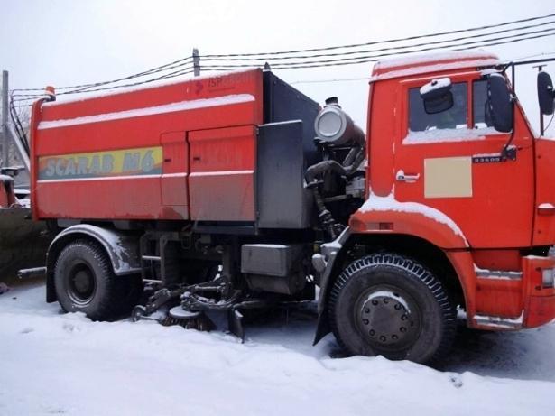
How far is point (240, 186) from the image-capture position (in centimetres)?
437

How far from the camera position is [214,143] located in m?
4.48

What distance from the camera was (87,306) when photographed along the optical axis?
5.39 metres

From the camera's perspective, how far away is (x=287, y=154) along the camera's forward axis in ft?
13.7

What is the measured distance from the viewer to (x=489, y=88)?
10.5ft

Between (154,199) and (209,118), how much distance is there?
1140 millimetres

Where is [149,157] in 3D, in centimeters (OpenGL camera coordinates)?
(-145, 57, -490)

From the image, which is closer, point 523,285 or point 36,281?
point 523,285

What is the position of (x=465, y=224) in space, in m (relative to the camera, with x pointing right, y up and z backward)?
(1.48, -0.13, -3.42)

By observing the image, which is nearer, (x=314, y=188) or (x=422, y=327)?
(x=422, y=327)

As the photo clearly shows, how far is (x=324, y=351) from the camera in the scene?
4.19 metres

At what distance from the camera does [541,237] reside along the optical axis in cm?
326

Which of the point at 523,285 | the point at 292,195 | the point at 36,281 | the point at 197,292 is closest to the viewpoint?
the point at 523,285

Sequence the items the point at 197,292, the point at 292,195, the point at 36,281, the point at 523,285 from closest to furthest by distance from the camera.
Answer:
the point at 523,285 < the point at 292,195 < the point at 197,292 < the point at 36,281

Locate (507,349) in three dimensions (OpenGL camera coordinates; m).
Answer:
(2.19, -1.35, -4.13)

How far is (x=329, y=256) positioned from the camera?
385 cm

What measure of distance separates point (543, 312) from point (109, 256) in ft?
14.6

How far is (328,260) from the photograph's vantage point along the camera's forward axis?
152 inches

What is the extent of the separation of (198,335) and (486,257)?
9.08 feet

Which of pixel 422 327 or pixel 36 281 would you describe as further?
pixel 36 281

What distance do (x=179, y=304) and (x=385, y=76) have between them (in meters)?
3.54

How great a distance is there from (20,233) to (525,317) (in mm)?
6815

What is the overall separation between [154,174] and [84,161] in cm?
115
